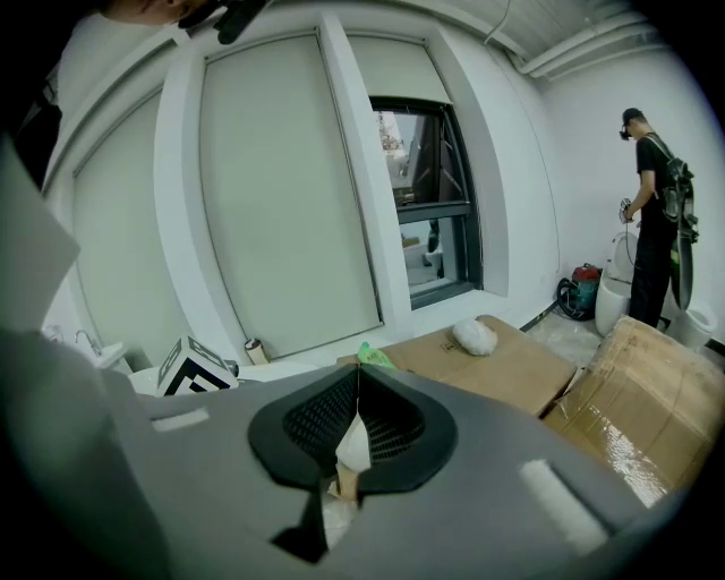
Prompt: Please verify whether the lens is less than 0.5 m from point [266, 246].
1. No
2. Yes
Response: 1

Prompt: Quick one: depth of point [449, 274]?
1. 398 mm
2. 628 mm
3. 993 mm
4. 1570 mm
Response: 4

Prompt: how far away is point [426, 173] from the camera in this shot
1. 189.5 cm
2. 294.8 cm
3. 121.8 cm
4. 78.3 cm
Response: 3

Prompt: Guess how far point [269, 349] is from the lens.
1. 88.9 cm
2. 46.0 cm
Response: 1

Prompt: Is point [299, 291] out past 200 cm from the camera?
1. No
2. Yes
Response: 1

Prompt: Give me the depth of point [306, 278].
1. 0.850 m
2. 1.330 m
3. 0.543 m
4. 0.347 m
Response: 1

